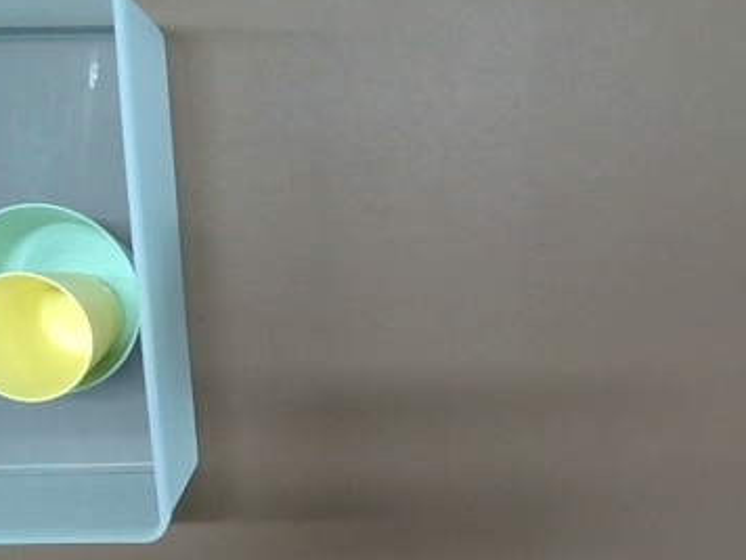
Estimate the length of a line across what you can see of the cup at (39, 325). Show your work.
True size ~ 8.0 cm
Opposite edges: (39, 273), (39, 401)
Size in the image = 401 - 273 = 128 px
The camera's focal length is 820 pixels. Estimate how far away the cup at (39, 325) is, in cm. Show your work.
Depth = focal length * true size / size in the image = 820 * 8.0 / 128 = 51.2 cm
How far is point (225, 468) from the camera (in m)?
0.587
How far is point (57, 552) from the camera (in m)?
0.597
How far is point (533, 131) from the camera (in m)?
0.537
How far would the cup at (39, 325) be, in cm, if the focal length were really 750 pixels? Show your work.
Depth = focal length * true size / size in the image = 750 * 8.0 / 128 = 46.9 cm
